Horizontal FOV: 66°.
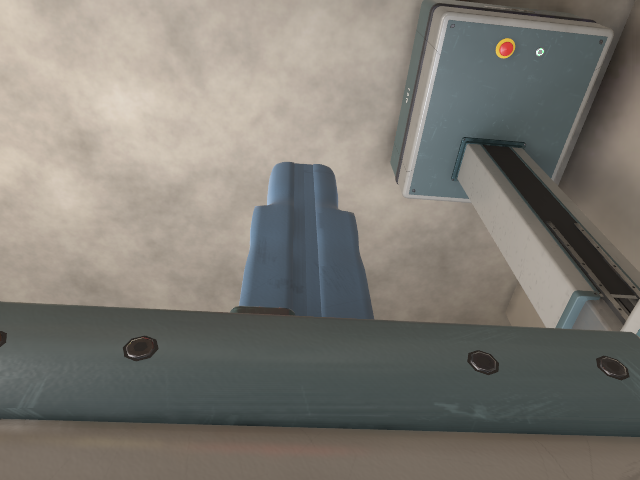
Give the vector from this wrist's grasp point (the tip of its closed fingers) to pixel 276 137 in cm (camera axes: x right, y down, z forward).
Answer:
(-13.6, -31.8, 143.3)

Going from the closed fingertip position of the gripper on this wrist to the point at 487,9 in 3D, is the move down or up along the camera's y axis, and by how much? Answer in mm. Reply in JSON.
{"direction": "up", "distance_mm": 572}

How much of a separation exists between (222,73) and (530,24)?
0.855 meters

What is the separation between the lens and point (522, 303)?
1930 millimetres

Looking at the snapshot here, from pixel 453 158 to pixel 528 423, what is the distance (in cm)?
137.9

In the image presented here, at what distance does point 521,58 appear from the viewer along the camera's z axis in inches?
48.41

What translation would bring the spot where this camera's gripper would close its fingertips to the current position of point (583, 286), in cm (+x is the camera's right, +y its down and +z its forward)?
(45.1, 9.5, 66.3)

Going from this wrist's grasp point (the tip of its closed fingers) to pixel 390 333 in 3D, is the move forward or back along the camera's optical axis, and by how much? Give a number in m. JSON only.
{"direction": "back", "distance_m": 0.086}

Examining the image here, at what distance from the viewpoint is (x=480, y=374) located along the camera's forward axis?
0.072 meters

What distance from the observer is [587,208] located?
1.561 meters

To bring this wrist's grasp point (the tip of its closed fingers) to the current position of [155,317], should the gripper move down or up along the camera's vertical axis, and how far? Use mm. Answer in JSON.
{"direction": "down", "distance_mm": 28}

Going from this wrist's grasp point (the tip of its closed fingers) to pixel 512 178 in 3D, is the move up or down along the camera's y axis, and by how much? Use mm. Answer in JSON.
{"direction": "up", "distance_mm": 130}

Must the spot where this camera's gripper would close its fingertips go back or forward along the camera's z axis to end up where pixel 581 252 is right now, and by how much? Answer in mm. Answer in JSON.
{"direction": "forward", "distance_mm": 753}

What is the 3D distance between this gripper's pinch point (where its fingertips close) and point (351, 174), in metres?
1.536

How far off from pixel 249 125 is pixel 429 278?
92.4 cm

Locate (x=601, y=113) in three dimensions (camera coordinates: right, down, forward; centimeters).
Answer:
(87.6, -39.3, 152.2)

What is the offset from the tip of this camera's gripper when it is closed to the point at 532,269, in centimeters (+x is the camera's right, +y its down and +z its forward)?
(41.9, 7.4, 78.8)

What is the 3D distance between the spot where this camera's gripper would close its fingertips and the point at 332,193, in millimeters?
23

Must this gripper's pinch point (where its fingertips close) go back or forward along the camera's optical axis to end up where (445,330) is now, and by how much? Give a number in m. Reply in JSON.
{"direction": "back", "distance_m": 0.084}

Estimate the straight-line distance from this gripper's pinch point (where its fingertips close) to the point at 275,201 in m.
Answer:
0.029
